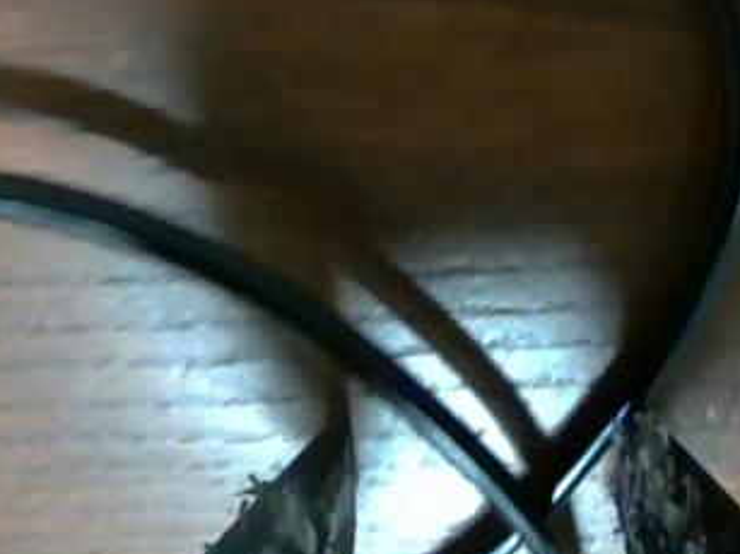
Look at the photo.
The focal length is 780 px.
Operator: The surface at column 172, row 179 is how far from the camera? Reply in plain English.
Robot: I'd say 8.5 centimeters.
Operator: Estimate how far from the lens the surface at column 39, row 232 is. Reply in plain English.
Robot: Looks like 9.0 centimeters.
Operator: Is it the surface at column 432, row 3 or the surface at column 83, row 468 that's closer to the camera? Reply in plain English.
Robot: Looks like the surface at column 432, row 3.
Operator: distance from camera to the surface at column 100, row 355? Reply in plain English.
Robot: About 9.7 centimeters.
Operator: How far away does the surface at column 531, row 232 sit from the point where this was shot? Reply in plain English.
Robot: Its depth is about 8.3 centimeters.
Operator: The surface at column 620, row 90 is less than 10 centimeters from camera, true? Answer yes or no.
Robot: yes
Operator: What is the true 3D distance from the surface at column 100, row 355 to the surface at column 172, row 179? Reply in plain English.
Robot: My estimate is 2.5 centimeters.
